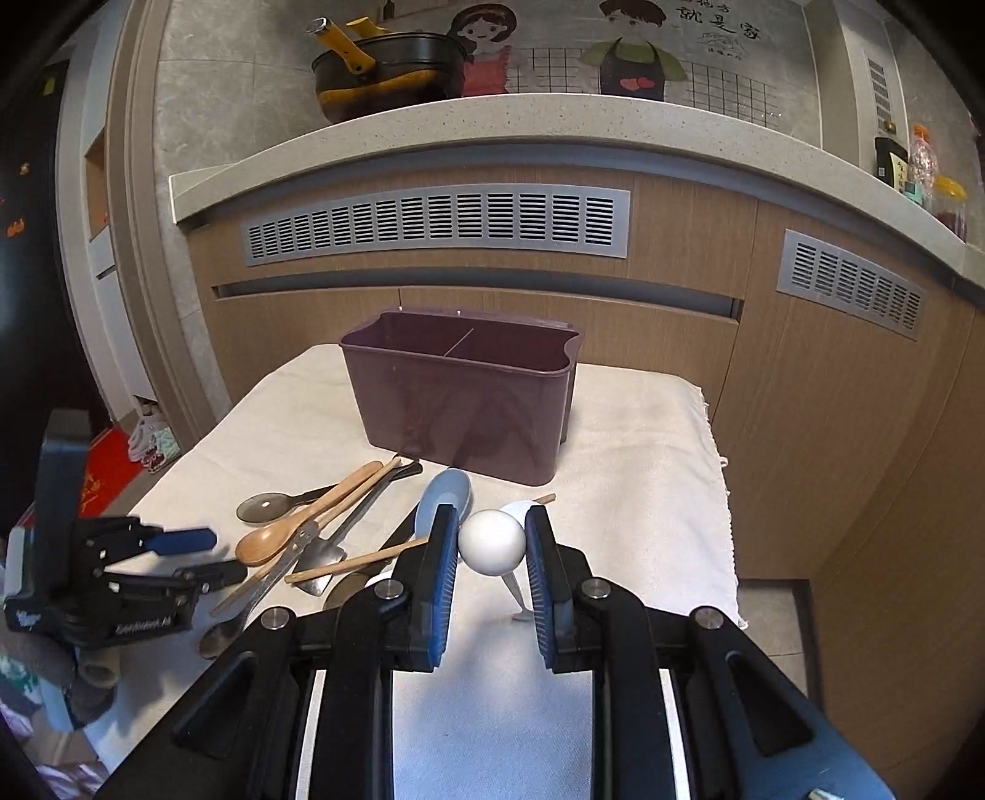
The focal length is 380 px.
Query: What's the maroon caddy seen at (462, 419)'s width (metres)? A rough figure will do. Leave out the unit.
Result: 0.13
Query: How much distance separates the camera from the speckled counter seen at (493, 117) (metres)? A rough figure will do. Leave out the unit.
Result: 0.30
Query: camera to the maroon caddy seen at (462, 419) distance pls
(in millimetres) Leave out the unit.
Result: 280
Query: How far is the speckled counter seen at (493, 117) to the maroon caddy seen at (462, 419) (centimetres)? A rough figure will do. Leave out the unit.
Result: 32
